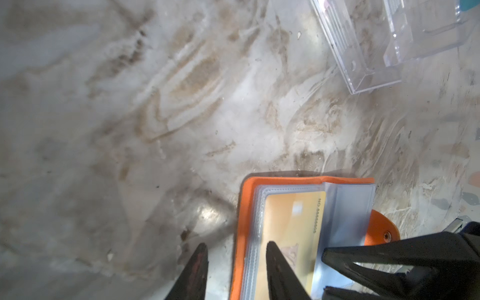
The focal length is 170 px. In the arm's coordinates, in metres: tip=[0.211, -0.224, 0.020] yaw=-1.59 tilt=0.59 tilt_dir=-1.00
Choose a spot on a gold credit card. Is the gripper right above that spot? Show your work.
Gold credit card: at (294, 211)
Spot straight below the gripper: (225, 242)
Offset right in the image ≈ 0.044 m
Offset up in the image ≈ 0.015 m
Image right, in the arm's axes = (cos(yaw), sin(yaw)) = (cos(-1.59), sin(-1.59)) = (-0.019, -1.000)
Image up, in the arm's axes = (-sin(yaw), cos(yaw)) = (1.000, -0.019)
Move = offset right × image right + offset up × image up = 0.044 × (-0.019, -1.000) + 0.015 × (1.000, -0.019) = (0.014, -0.044) m
Target = tip + move = (0.211, -0.224) + (0.014, -0.044) = (0.225, -0.268) m
Length of the move = √(0.014² + (-0.044)²) = 0.046 m
Lined up (within 0.02 m)? 0.046 ≥ 0.02, so no
